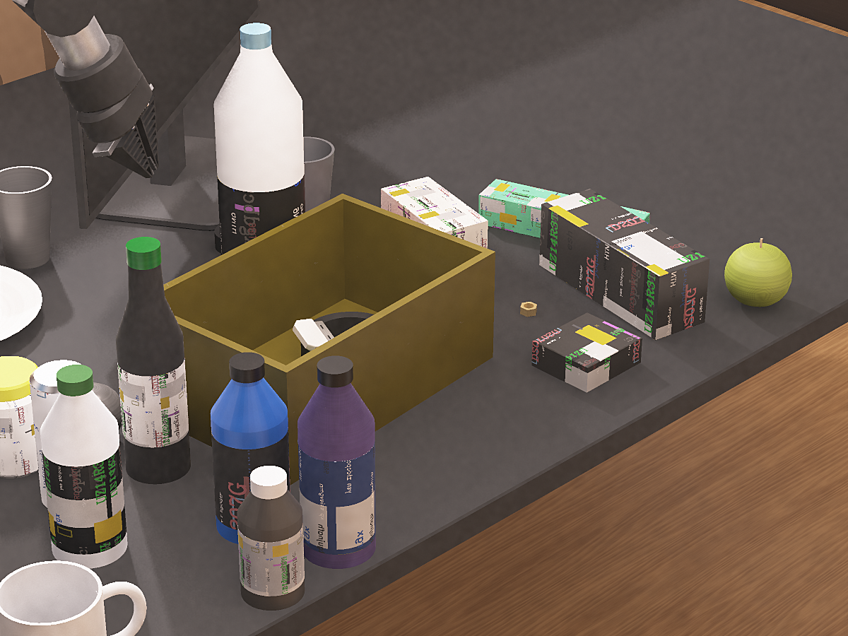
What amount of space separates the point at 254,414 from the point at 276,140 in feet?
1.273

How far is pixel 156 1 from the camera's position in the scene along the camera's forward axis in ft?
7.605

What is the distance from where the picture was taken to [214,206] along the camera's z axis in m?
2.425

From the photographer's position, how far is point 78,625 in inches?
64.82

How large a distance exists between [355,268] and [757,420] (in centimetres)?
131.6

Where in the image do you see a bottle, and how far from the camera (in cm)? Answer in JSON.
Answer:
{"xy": [337, 470], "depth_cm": 179.2}

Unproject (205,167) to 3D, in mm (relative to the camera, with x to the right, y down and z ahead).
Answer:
(-257, -176, 2513)

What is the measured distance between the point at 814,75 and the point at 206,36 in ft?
2.661

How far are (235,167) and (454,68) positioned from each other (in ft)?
2.420

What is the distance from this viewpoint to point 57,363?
187.9 centimetres

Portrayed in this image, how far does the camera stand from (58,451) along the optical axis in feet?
5.859

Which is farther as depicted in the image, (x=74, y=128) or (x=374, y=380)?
(x=74, y=128)

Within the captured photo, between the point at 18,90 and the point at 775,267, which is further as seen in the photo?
the point at 18,90

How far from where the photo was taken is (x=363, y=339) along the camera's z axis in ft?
6.464

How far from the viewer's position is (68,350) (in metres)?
2.163

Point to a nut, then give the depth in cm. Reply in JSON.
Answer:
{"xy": [528, 309], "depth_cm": 222.4}

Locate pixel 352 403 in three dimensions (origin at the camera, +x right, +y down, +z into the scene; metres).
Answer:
(-0.060, 0.072, 1.784)

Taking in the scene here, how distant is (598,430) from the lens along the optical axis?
80.17 inches

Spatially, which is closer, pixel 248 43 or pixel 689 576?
pixel 248 43
